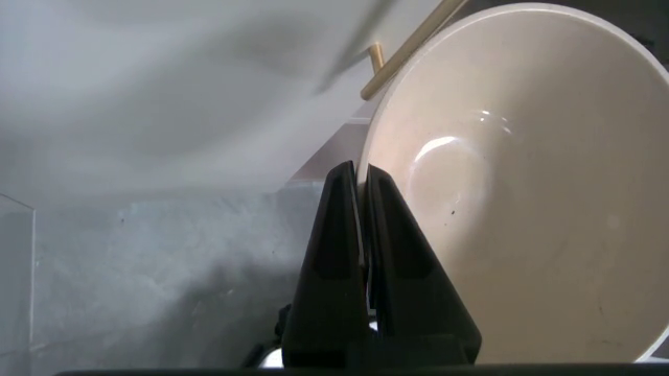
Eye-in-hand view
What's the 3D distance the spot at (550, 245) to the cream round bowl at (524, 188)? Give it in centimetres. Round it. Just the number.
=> 3
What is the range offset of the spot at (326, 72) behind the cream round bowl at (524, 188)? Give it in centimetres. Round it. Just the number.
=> 11
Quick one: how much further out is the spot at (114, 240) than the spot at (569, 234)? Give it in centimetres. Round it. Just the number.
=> 48
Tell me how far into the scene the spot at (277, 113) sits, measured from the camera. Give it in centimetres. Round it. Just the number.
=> 35
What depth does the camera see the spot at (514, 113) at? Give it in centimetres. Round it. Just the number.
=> 17
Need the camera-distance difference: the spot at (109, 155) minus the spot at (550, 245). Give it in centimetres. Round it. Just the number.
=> 21
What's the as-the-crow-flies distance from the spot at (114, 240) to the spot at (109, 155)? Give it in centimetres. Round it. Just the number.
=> 35
